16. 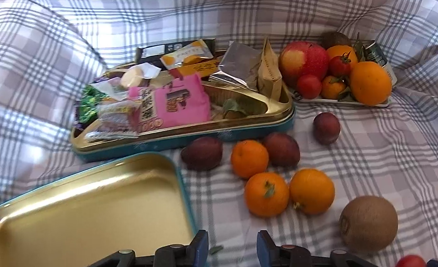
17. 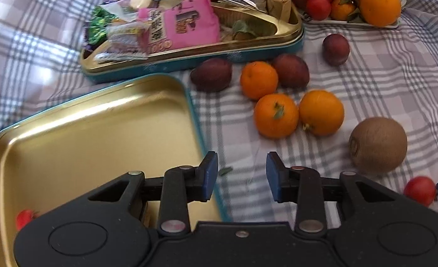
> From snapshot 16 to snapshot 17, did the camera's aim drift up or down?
down
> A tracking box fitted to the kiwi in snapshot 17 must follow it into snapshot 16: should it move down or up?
down
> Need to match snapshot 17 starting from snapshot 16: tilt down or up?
down
